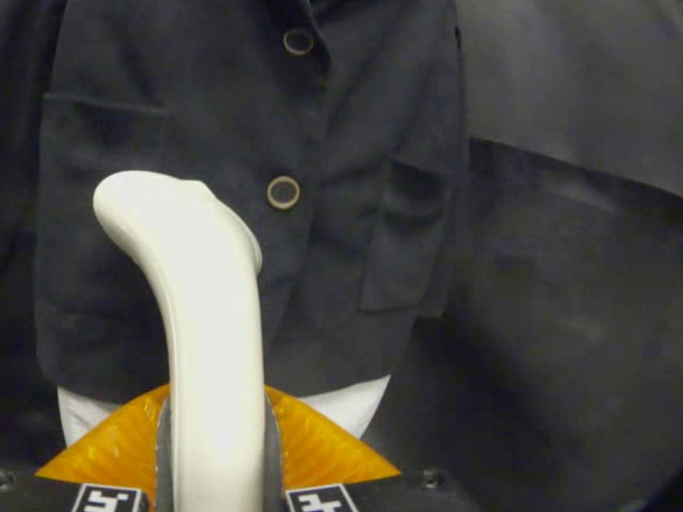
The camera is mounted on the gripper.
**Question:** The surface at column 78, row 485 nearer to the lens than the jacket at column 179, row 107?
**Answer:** yes

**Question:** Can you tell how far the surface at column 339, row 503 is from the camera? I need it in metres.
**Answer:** I'd estimate 0.068 metres.

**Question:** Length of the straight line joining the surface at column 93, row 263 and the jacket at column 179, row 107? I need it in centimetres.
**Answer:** Somewhere around 13.2 centimetres.

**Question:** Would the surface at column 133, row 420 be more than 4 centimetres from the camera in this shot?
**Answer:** yes

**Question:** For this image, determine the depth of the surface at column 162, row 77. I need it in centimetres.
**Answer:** I'd say 18.9 centimetres.

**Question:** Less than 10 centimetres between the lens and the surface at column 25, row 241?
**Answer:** no

